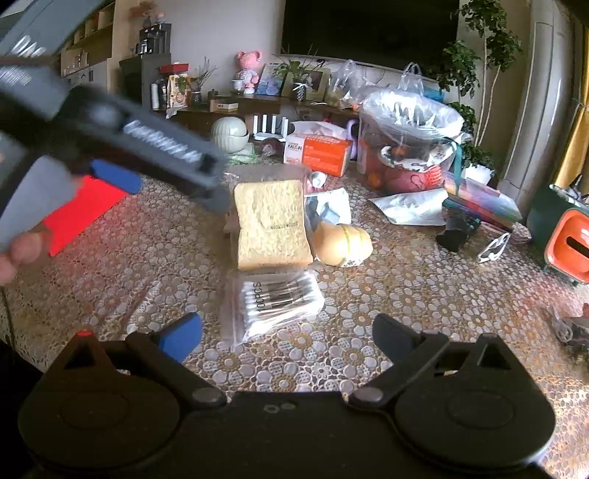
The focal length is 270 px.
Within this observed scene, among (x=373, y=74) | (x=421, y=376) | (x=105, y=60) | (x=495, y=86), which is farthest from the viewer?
(x=105, y=60)

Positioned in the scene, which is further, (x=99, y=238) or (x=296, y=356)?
(x=99, y=238)

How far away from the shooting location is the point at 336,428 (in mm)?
47

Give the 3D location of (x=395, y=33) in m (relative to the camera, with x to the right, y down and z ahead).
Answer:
(0.683, -1.391, 1.239)

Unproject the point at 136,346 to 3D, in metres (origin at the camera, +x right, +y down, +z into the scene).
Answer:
(-0.048, 0.030, 0.074)

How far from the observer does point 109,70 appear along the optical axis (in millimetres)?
2019

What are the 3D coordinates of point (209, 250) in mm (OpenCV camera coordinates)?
(-97, -2, 329)

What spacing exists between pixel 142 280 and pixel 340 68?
66.92 inches

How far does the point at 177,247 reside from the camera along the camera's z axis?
329 millimetres

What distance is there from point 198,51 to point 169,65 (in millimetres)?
301

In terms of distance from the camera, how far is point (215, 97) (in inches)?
71.82

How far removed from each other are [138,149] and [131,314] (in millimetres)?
203

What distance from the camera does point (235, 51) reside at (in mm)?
1824

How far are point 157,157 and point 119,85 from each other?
10.147 ft

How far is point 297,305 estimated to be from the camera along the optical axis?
0.241 meters

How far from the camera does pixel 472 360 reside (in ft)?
0.207

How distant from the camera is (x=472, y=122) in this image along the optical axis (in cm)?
126.0

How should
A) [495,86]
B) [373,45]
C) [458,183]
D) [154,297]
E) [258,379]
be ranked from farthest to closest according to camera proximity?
[373,45] > [495,86] > [458,183] > [154,297] > [258,379]

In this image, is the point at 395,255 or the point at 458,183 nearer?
the point at 395,255

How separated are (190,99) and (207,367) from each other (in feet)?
8.426

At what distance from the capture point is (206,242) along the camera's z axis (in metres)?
0.341

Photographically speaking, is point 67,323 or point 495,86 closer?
point 67,323

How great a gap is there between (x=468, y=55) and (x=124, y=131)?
180.0cm
